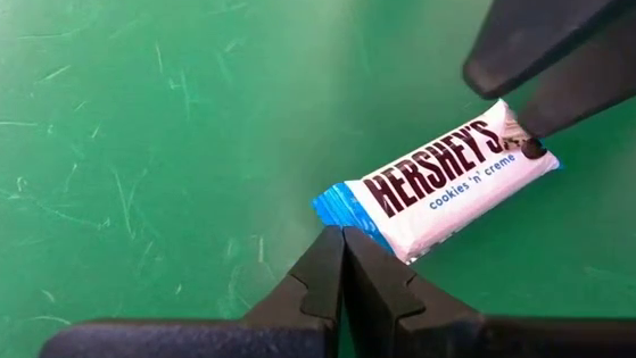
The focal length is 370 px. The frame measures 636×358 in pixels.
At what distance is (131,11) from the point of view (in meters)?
0.14

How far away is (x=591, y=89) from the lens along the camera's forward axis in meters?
0.12

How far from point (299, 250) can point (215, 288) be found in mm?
26

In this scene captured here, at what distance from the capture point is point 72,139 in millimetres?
111

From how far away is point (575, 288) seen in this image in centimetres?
11.9

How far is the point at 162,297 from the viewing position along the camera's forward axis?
0.320 feet

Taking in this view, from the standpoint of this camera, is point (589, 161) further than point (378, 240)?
Yes

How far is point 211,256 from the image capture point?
0.342 feet

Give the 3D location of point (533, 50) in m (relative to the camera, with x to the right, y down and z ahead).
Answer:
(0.047, -0.028, 0.081)

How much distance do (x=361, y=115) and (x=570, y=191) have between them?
0.08 m

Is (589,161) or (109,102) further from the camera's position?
(589,161)

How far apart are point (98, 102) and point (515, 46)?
12.1 cm

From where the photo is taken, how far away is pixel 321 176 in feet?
0.40

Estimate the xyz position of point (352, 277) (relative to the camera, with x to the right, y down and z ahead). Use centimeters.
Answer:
(0.8, 2.4, 8.8)

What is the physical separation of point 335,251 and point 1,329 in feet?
0.28

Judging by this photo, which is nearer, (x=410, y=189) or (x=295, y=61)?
(x=410, y=189)

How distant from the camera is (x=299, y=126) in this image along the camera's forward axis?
127 mm

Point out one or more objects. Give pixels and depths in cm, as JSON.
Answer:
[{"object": "white-and-blue candy bar", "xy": [444, 184], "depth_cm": 11.6}]
